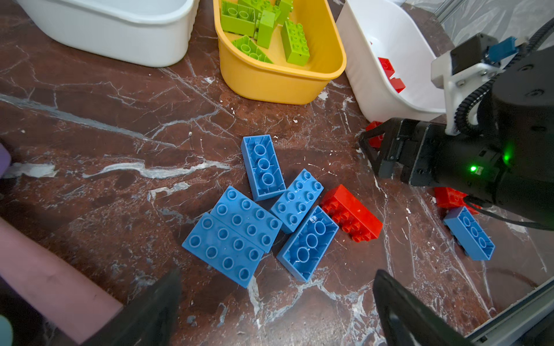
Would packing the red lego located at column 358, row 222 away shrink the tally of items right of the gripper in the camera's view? Yes
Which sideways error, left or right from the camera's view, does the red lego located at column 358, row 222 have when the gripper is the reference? Right
